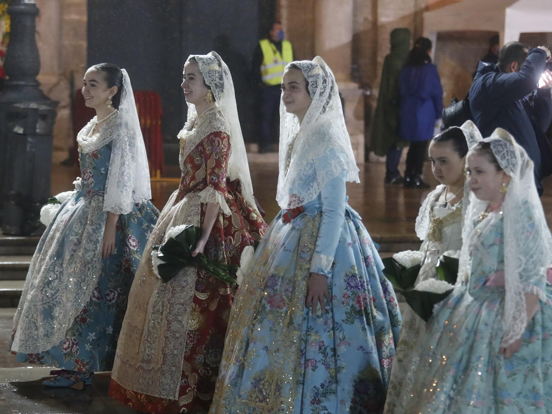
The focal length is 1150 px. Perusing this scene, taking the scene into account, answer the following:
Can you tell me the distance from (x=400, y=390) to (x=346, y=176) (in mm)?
874

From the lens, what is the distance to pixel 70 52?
1454 centimetres

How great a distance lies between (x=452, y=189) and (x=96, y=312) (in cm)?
201

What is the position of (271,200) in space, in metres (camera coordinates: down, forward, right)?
(-0.06, 10.48, -0.04)

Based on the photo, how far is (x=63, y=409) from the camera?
5.22 meters

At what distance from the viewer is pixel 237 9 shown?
1534cm

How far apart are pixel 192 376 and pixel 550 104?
477 centimetres

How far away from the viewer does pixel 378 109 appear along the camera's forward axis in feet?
41.5

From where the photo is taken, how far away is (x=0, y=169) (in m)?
8.84

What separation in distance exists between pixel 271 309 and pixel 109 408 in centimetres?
122

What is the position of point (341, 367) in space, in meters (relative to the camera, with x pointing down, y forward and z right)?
(0.61, 4.36, 0.25)

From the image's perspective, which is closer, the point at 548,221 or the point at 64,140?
the point at 548,221

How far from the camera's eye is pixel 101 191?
5.51 meters

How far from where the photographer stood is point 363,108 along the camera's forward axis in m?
15.3

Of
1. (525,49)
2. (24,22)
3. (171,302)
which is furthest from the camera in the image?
(24,22)

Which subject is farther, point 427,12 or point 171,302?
point 427,12

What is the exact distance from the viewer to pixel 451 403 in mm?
3740

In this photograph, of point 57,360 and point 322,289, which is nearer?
point 322,289

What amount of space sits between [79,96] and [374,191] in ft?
12.3

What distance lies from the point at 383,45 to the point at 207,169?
35.1 feet

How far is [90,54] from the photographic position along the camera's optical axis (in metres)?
14.9

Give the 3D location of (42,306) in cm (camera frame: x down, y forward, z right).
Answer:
(48, 546, -111)

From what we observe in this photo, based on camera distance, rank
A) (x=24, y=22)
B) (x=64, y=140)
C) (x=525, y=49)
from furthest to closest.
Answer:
(x=64, y=140)
(x=24, y=22)
(x=525, y=49)
